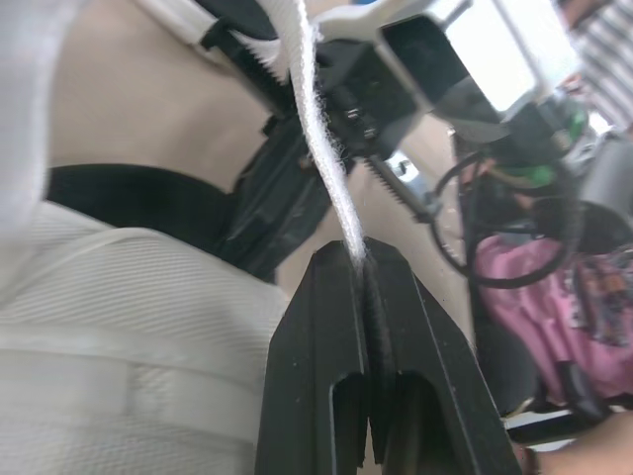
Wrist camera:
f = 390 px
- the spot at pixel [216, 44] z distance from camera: 0.15 m
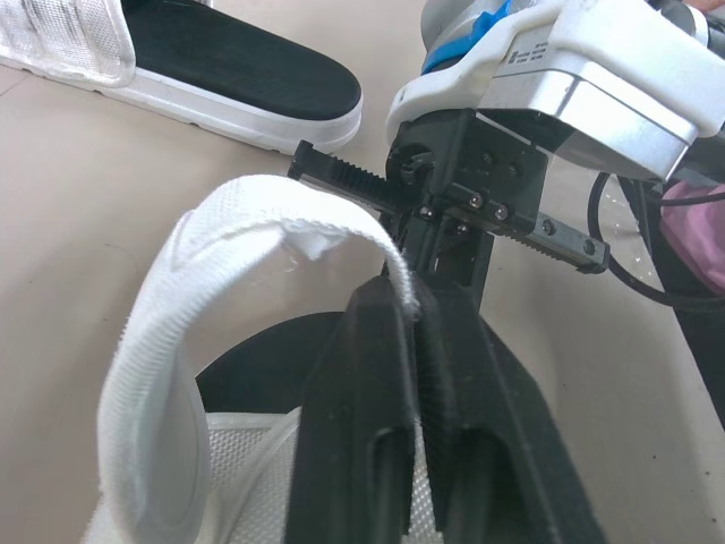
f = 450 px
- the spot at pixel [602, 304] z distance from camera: 0.25 m
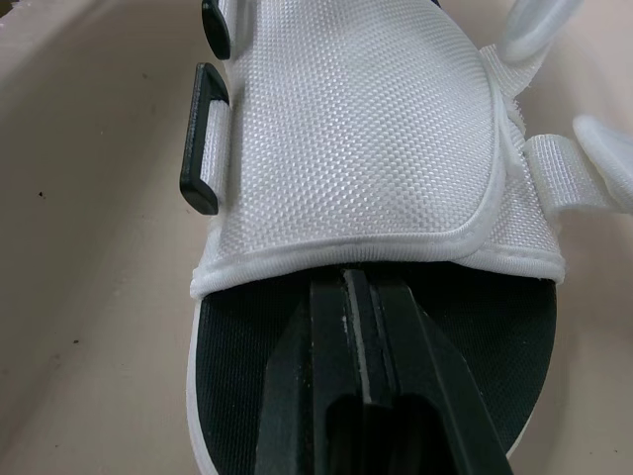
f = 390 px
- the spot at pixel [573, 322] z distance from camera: 0.12 m
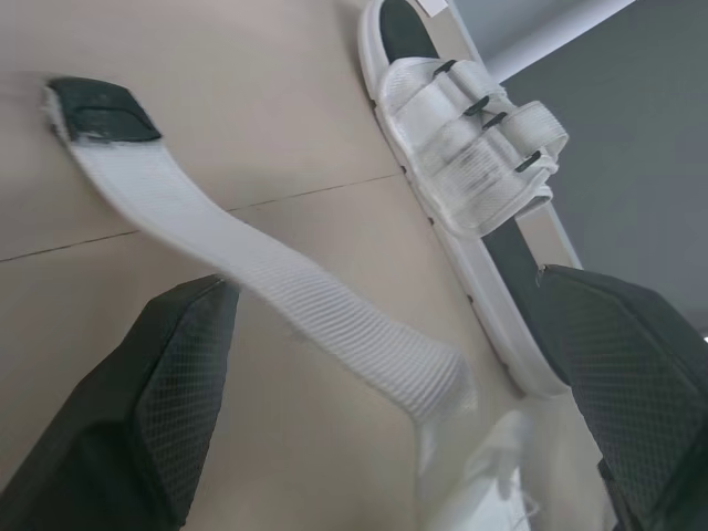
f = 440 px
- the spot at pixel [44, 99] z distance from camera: 0.09 m
